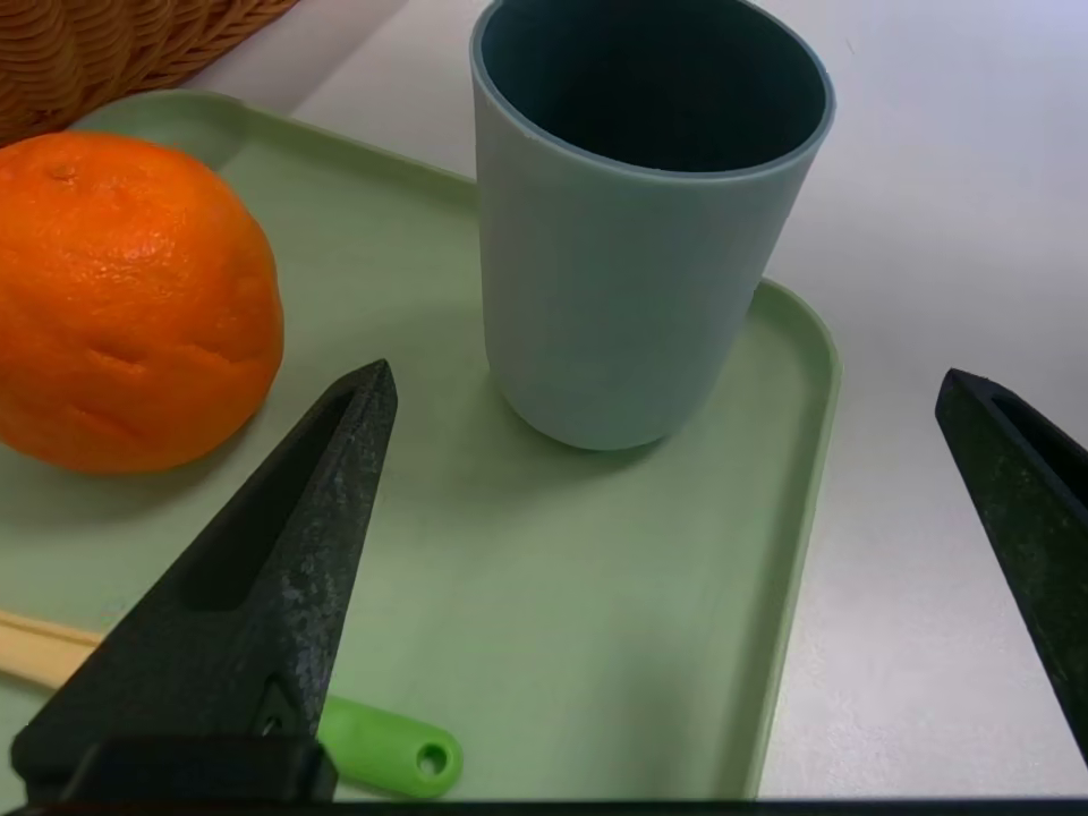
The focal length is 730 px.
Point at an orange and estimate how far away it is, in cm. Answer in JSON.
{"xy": [98, 300], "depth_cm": 14.2}
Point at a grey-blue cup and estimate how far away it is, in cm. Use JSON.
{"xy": [630, 251], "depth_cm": 14.0}
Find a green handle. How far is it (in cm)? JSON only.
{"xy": [389, 750], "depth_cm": 15.6}
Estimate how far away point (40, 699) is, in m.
0.16
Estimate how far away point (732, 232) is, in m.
0.14
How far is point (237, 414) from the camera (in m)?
0.18
